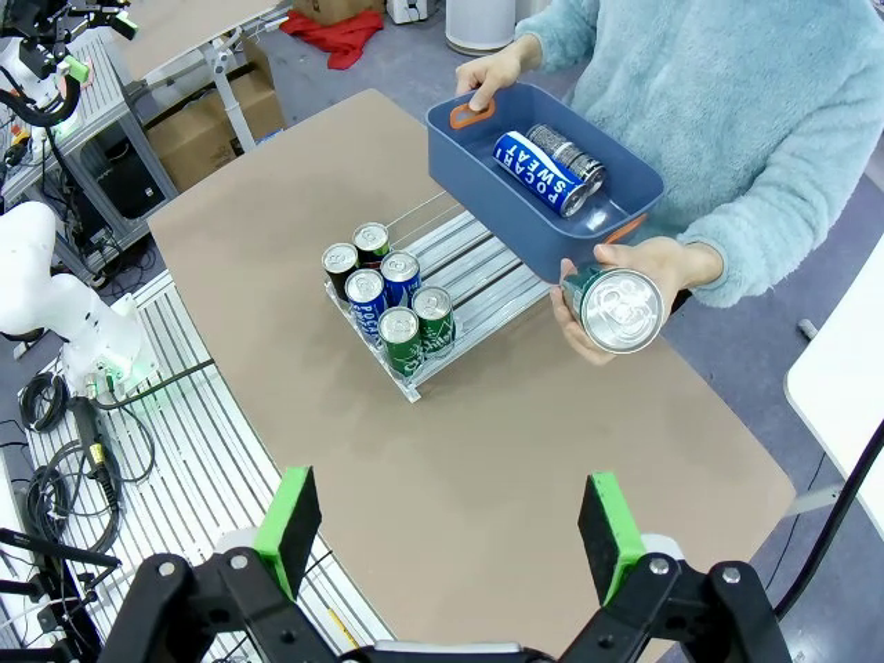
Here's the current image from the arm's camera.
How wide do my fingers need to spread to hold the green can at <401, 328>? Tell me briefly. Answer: Roughly 47 mm.
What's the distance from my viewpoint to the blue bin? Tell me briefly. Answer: It's about 551 mm away.
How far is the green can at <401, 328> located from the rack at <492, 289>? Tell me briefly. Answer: Roughly 229 mm in a straight line.
